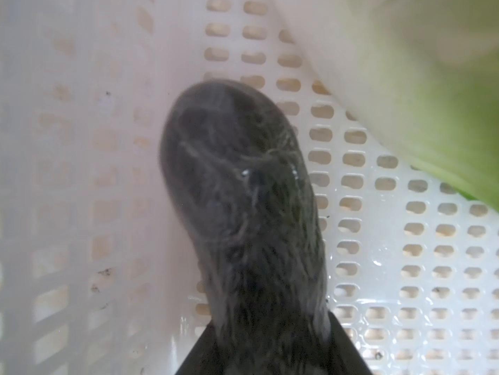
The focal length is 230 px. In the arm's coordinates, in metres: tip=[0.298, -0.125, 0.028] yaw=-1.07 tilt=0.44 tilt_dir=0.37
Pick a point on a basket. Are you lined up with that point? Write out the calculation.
Basket: at (441, 322)
Going straight down, the gripper lands at: (266, 309)
Gap right in the image: about 0.084 m
Gap up in the image: about -0.009 m
Image right, in the arm's axes = (cos(yaw), sin(yaw)) = (cos(-1.07), sin(-1.07)) = (0.480, -0.877)
Image up, in the arm's axes = (-sin(yaw), cos(yaw)) = (0.877, 0.480)
Move = gap right * image right + gap up * image up = 0.084 * (0.480, -0.877) + (-0.009) * (0.877, 0.480) = (0.032, -0.078) m
Target = tip + move = (0.298, -0.125) + (0.032, -0.078) = (0.330, -0.203) m
Distance to move = sqrt(0.032^2 + (-0.078)^2) = 0.084 m
Lined up (within 0.02 m)? 0.084 >= 0.02, so no
